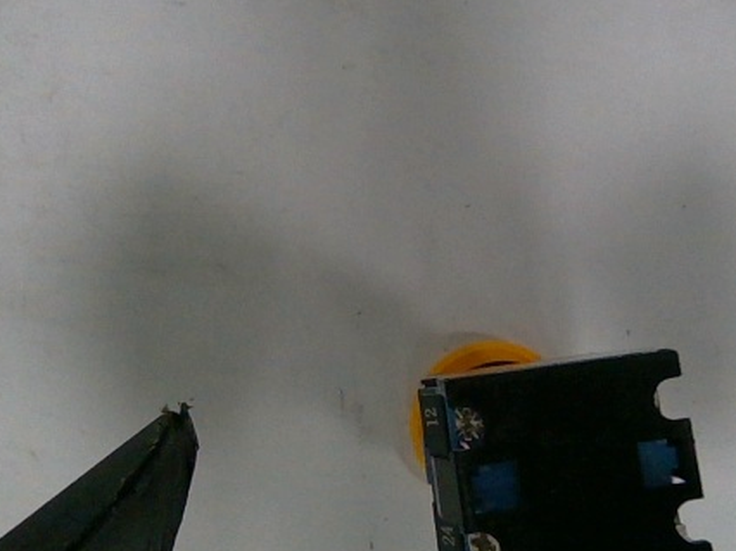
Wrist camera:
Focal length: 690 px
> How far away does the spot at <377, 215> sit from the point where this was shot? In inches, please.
Estimated at 6.8 inches.
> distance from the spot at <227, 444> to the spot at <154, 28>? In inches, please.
Roughly 4.2 inches in a straight line.
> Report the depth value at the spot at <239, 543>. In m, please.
0.164 metres, roughly.
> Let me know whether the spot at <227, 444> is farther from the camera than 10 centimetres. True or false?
True
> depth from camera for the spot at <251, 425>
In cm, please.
The depth is 16.7 centimetres.
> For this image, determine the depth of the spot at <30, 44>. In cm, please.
About 18.0 centimetres.
